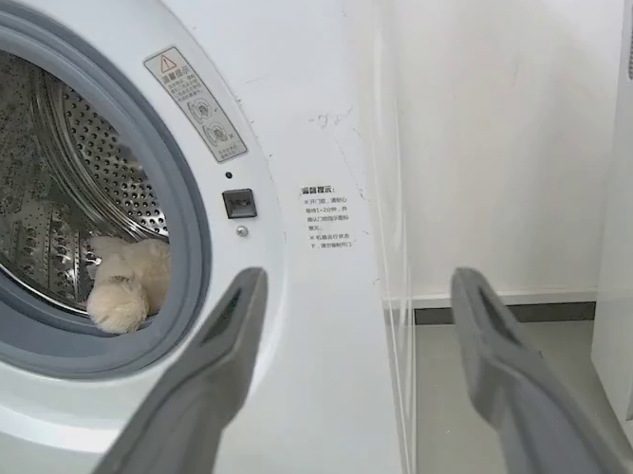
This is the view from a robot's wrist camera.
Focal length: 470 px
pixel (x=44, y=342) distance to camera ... 49.6 cm
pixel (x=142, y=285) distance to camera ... 54.7 cm
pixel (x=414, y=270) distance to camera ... 91.5 cm
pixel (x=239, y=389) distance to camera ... 8.6 cm
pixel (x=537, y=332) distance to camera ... 87.9 cm
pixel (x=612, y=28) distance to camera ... 66.0 cm
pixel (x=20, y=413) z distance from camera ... 51.4 cm
